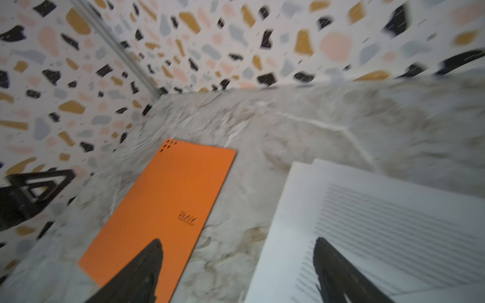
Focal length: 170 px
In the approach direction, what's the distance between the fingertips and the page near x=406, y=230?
About 2.7 in.
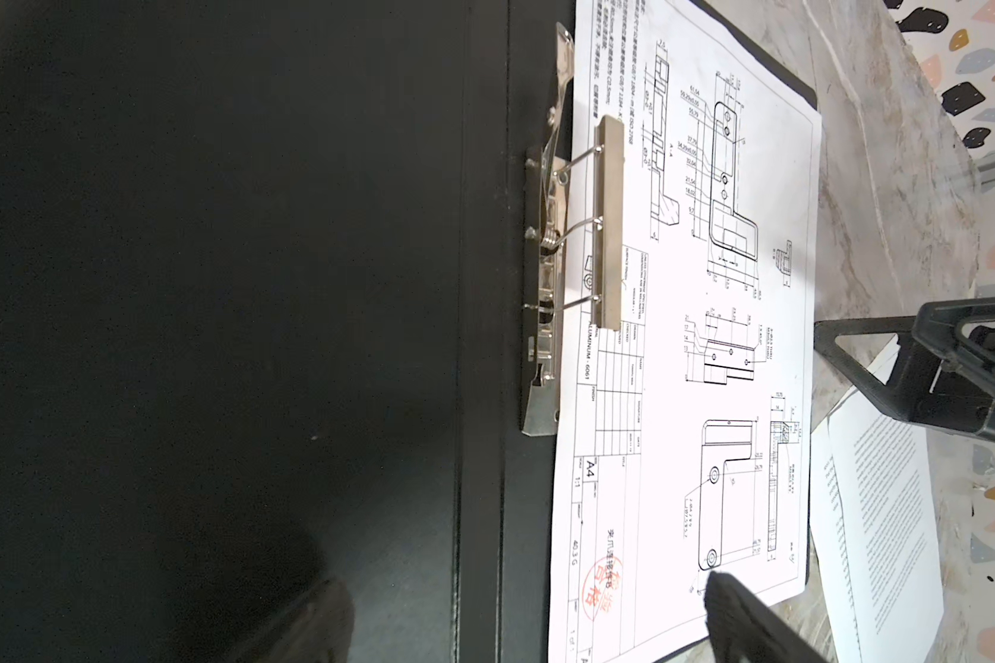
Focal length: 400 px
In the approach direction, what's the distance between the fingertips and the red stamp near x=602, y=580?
About 1.9 in.
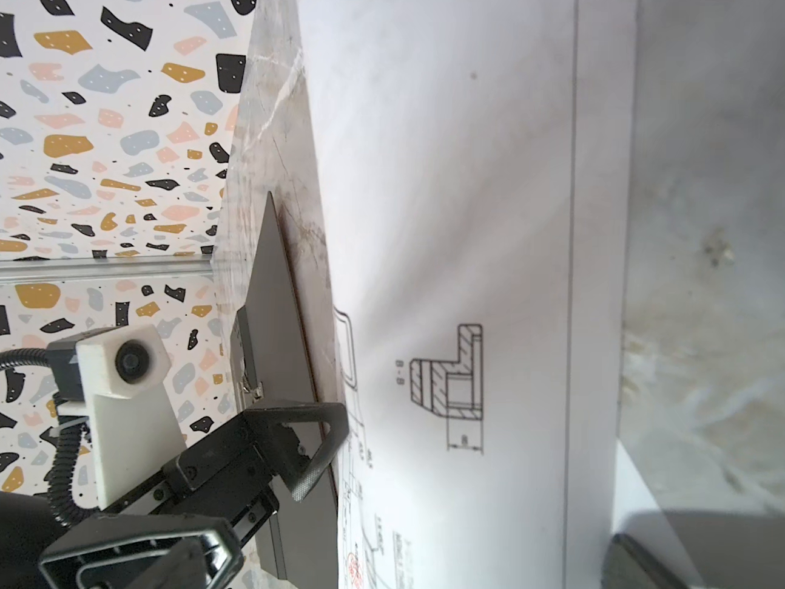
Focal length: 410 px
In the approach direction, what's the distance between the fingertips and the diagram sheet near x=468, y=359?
About 1.7 in.
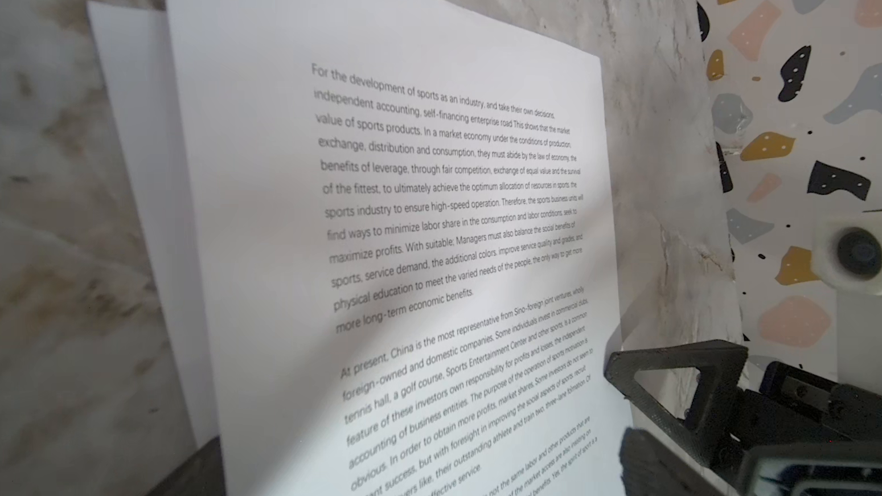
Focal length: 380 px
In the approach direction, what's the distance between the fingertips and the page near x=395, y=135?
About 2.7 in.
